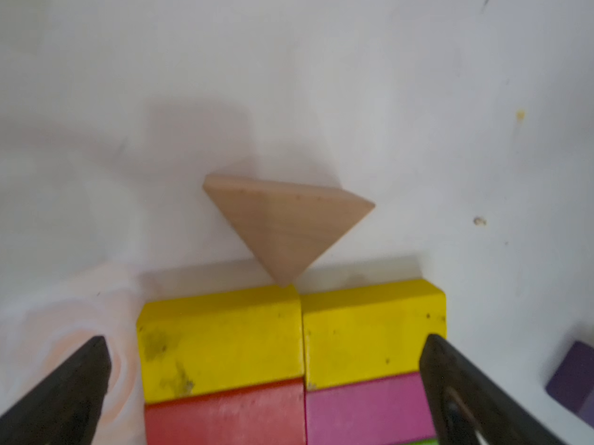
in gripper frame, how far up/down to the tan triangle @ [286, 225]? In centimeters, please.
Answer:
2.7 cm up
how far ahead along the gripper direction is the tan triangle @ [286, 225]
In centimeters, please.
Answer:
2.4 cm
